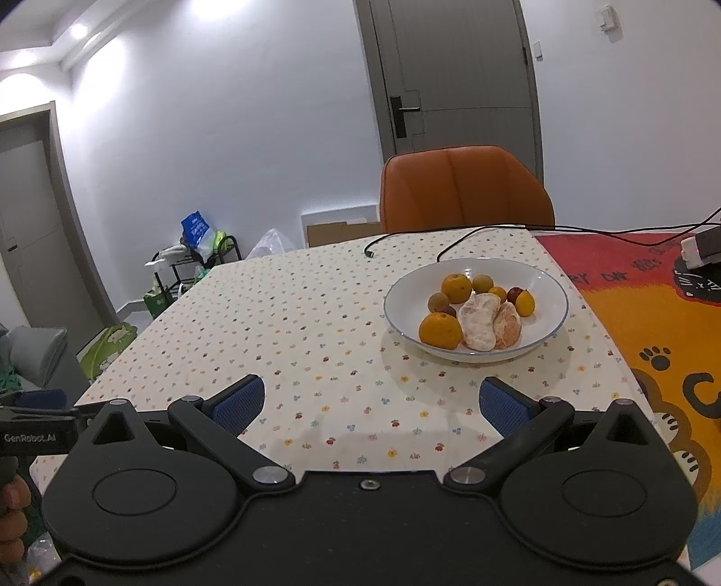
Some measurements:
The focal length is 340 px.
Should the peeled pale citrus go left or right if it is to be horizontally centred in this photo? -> left
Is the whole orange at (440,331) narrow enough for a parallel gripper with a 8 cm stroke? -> yes
